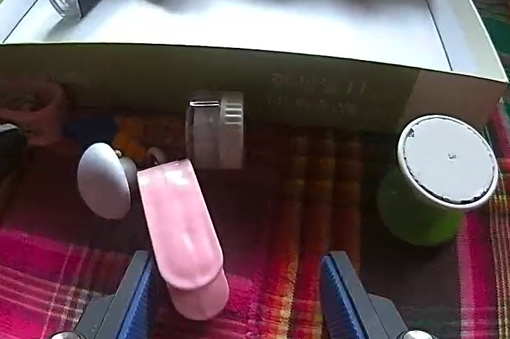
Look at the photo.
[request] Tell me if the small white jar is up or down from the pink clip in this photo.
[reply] Up.
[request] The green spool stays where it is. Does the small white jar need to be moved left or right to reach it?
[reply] Right.
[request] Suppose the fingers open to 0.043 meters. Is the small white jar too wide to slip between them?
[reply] No.
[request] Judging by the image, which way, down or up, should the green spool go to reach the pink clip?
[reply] Down.
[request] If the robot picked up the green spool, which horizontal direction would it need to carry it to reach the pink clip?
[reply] Left.
